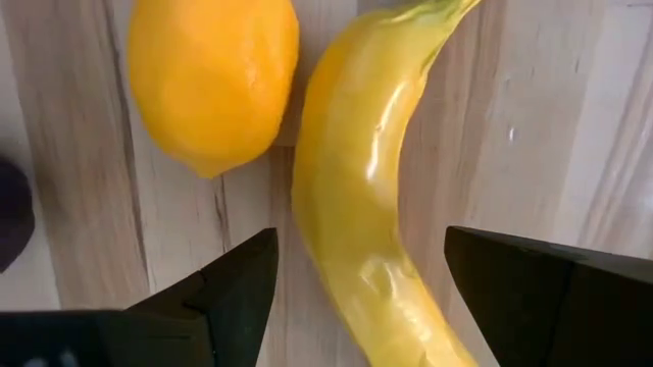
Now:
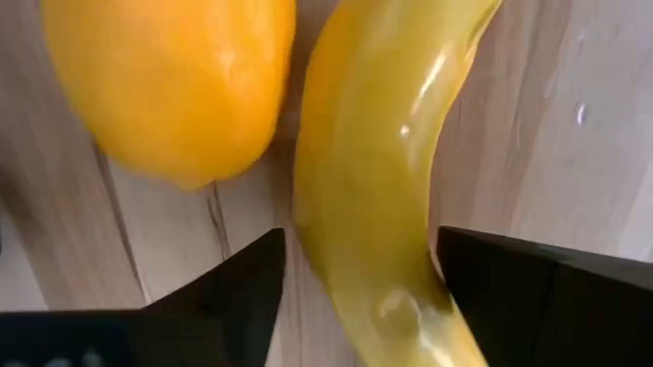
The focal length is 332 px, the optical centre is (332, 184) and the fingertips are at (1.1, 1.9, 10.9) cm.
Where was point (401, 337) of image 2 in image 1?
[380, 295]
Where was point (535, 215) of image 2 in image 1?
[483, 210]
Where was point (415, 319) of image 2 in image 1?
[389, 279]
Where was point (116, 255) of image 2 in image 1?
[129, 244]
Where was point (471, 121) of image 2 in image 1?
[430, 137]
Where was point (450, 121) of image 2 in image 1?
[413, 136]
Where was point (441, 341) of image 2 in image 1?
[407, 297]
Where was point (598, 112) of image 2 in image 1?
[525, 132]
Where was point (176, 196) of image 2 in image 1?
[188, 188]
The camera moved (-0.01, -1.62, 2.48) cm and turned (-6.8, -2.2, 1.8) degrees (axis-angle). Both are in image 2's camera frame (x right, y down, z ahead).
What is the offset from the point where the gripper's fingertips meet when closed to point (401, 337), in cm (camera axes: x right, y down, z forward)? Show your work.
In image 1: (380, 295)
Lens distortion: small
Without the rotation = (380, 295) rotated by (6.8, 2.2, -1.8) degrees = (394, 252)
Shift in y = 252 - 337 = -85 px
Pixels from centre = 252 - 184 = 68 px
Depth = (focal length × move down - pixels from centre × move ahead) / shift = (332 × (-1.62) - 68 × 2.48) / (-85) = (-537.84 - 168.64) / (-85) = -706.48 / (-85) = 8.3 cm
Right of the camera = (x - centre x) × depth / focal length = (401 - 332) × 8.3 / 332 = 1.7 cm
Down from the camera = (y - centre y) × depth / focal length = (337 - 184) × 8.3 / 332 = 3.8 cm
From the fingertips = (right, down, depth) - fingertips = (1.7, 3.8, 8.3) - (1.1, 1.9, 10.9) = (0.6, 1.9, -2.6) cm
Would closing now pinch that exact spot? maybe
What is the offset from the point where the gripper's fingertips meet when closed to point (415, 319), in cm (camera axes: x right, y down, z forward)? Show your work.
In image 1: (389, 279)
Lens distortion: small
Without the rotation = (389, 279) rotated by (6.8, 2.2, -1.8) degrees = (403, 236)
Shift in y = 236 - 319 = -83 px
Pixels from centre = 236 - 184 = 52 px
Depth = (focal length × move down - pixels from centre × move ahead) / shift = (332 × (-1.62) - 52 × 2.48) / (-83) = (-537.84 - 128.96) / (-83) = -666.8 / (-83) = 8.0 cm
Right of the camera = (x - centre x) × depth / focal length = (415 - 332) × 8.0 / 332 = 2.0 cm
Down from the camera = (y - centre y) × depth / focal length = (319 - 184) × 8.0 / 332 = 3.3 cm
From the fingertips = (right, down, depth) - fingertips = (2.0, 3.3, 8.0) - (1.1, 1.9, 10.9) = (0.9, 1.4, -2.9) cm
Would closing now pinch that exact spot? maybe
